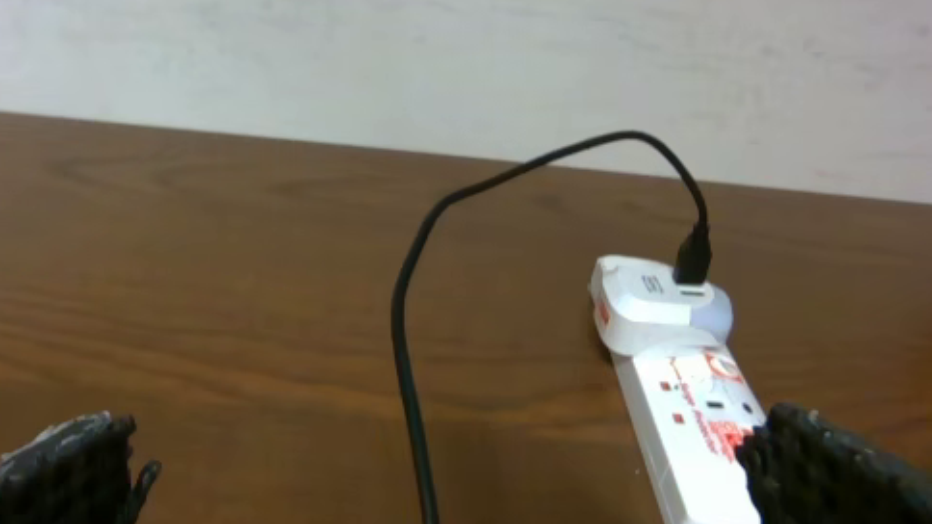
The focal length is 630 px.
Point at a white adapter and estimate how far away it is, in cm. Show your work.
Location: (661, 320)
Edges: (638, 434), (755, 399)
Apparent size = √((755 - 638)² + (434 - 399)²) = 122 px
True size ≈ 6.6 cm
Distance = focal length · true size / apparent size = 630 · 6.6 / 122 = 34.1 cm
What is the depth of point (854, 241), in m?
0.538
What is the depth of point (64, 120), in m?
0.620
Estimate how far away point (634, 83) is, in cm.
58.7
